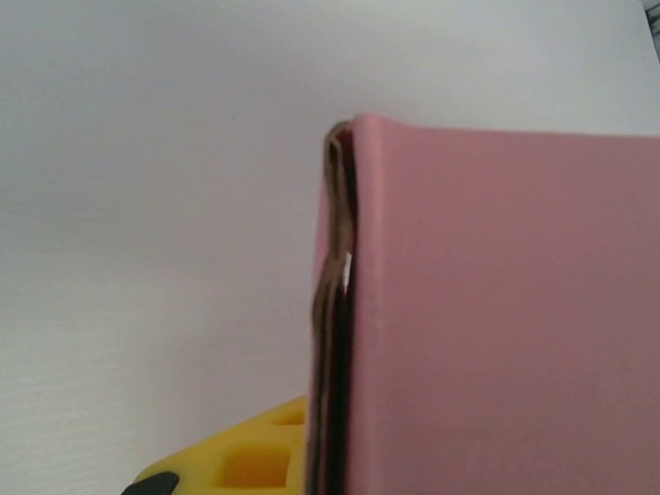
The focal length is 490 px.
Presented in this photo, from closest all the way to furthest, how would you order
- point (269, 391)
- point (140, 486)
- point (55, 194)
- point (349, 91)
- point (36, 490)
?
point (140, 486)
point (36, 490)
point (55, 194)
point (269, 391)
point (349, 91)

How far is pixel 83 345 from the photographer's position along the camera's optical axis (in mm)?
187

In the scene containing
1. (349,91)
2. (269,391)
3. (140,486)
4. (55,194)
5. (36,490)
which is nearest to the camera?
(140,486)

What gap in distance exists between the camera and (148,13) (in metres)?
0.232

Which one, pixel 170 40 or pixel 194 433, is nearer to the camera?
pixel 194 433

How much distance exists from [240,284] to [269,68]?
4.73 inches

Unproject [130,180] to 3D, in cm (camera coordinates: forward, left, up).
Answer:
(21.0, 8.5, 2.9)

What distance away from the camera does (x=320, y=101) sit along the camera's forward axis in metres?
0.279

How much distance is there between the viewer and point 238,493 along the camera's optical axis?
60 millimetres

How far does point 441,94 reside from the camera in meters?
0.342

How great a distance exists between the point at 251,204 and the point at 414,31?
192 mm

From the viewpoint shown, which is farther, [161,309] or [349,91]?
[349,91]

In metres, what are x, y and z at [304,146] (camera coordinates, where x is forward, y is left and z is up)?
(0.265, 0.014, 0.055)

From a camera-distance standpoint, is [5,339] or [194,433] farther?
[194,433]

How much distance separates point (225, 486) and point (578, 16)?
57.7 cm

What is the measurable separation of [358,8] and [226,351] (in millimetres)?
232

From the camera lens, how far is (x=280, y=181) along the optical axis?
0.826ft

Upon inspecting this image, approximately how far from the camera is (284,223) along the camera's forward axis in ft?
0.812

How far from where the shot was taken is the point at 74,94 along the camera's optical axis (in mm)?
205

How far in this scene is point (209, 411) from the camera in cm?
20.6

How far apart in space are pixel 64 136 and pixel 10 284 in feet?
0.204

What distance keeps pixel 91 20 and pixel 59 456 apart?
180 millimetres

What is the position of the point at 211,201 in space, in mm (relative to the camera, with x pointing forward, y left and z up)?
(229, 55, 21)
